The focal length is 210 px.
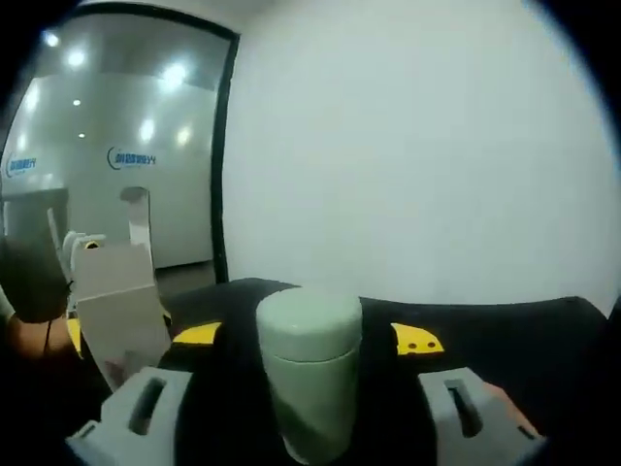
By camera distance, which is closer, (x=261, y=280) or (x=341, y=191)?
(x=341, y=191)

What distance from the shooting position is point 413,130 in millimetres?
415

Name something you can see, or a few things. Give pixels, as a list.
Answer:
- box [122,290]

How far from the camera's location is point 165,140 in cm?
68.5

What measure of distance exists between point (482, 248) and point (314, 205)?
1.555ft

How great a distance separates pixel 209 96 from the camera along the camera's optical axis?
825 mm

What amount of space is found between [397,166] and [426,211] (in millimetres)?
129

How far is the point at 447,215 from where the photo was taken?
389 millimetres

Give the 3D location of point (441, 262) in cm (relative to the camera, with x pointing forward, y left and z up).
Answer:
(40.2, -30.9, -7.1)

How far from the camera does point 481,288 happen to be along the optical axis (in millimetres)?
338

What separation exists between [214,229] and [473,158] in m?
1.025

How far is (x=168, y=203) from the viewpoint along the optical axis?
0.735 meters

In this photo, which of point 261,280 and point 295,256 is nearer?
point 295,256

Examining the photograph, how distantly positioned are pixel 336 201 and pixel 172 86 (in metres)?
0.980

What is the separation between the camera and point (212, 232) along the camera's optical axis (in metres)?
0.919

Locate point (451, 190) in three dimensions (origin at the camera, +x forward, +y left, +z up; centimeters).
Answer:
(37.8, -32.4, 9.4)

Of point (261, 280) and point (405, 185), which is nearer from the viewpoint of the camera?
point (405, 185)

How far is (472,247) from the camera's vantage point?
355 millimetres
